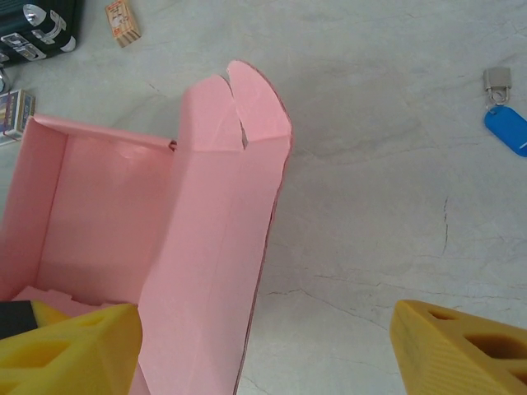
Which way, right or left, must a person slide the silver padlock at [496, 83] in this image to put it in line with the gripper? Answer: Left.
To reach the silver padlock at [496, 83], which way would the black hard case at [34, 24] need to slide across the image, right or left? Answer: Right.
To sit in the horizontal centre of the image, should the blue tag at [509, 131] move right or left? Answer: Left.
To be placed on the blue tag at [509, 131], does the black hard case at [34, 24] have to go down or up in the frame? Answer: Down.
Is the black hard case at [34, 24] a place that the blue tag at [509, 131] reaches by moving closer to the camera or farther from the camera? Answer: Farther.
